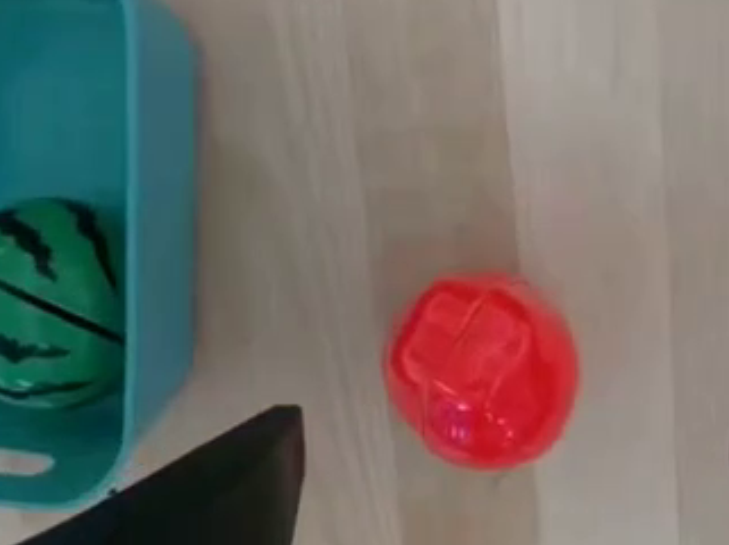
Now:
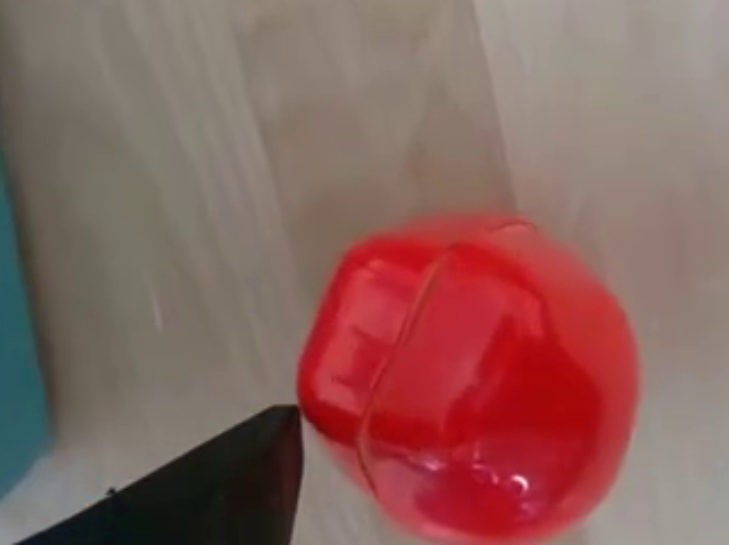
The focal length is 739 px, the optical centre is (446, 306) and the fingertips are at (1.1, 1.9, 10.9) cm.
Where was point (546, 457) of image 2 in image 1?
[525, 413]
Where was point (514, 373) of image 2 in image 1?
[514, 366]
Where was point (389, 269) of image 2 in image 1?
[449, 299]
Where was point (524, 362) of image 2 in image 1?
[519, 362]
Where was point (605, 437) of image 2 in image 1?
[558, 403]
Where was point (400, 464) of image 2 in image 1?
[444, 404]
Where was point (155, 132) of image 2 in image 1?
[295, 189]
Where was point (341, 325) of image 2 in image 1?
[419, 328]
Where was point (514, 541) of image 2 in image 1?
[494, 464]
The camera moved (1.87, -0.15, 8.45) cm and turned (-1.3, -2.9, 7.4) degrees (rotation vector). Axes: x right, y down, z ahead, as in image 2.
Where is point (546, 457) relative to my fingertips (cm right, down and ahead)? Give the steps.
Match in image 1: (525, 413)
Lens distortion: small
Without the rotation = (525, 413) rotated by (1.3, 2.9, -7.4) degrees = (575, 383)
Shift in y = 383 - 457 = -74 px
Pixels from centre = 383 - 306 = 77 px
Depth = (focal length * move down - pixels from centre * move ahead) / shift = (739 * (-0.15) - 77 * 8.45) / (-74) = (-110.85 - 650.65) / (-74) = -761.5 / (-74) = 10.3 cm
Right of the camera = (x - centre x) * depth / focal length = (546 - 446) * 10.3 / 739 = 1.4 cm
Down from the camera = (y - centre y) * depth / focal length = (457 - 306) * 10.3 / 739 = 2.1 cm
Offset = (right, down, depth) - fingertips = (1.4, 2.1, 10.3) - (1.1, 1.9, 10.9) = (0.3, 0.2, -0.6) cm
Would closing now pinch that exact spot? yes
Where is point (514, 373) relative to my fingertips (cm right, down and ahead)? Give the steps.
Match in image 1: (514, 366)
Lens distortion: small
Without the rotation = (514, 366) rotated by (1.3, 2.9, -7.4) degrees = (558, 338)
Shift in x = 558 - 514 = 44 px
Pixels from centre = 558 - 446 = 112 px
Depth = (focal length * move right - pixels from centre * move ahead) / shift = (739 * 1.87 - 112 * 8.45) / 44 = (1381.93 - 946.4) / 44 = 435.53 / 44 = 9.9 cm
Right of the camera = (x - centre x) * depth / focal length = (514 - 446) * 9.9 / 739 = 0.9 cm
Down from the camera = (y - centre y) * depth / focal length = (373 - 306) * 9.9 / 739 = 0.9 cm
Offset = (right, down, depth) - fingertips = (0.9, 0.9, 9.9) - (1.1, 1.9, 10.9) = (-0.2, -1.0, -1.0) cm
Would closing now pinch that exact spot? maybe
